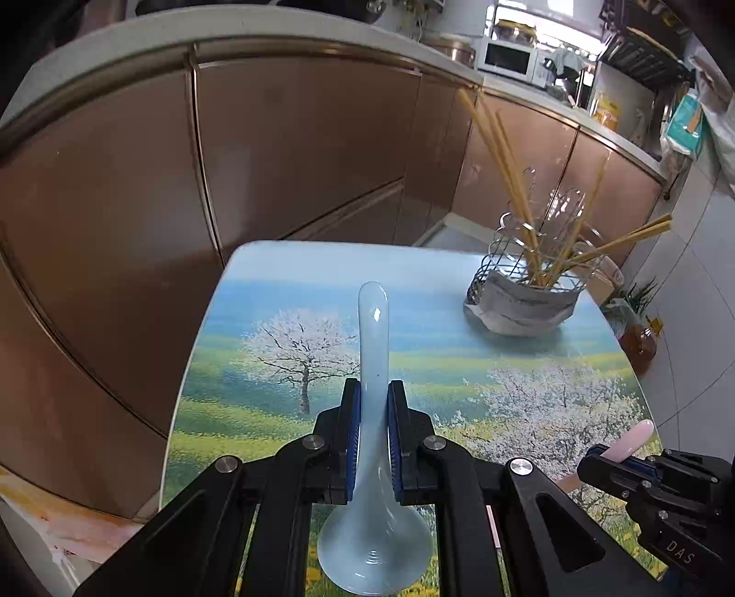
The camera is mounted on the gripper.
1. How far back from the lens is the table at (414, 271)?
0.39 m.
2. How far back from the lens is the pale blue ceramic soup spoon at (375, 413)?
0.12 m.
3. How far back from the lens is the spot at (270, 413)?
0.23 m.
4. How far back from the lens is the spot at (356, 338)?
0.30 m.
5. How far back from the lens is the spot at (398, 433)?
0.09 m.
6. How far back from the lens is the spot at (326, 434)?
0.09 m.
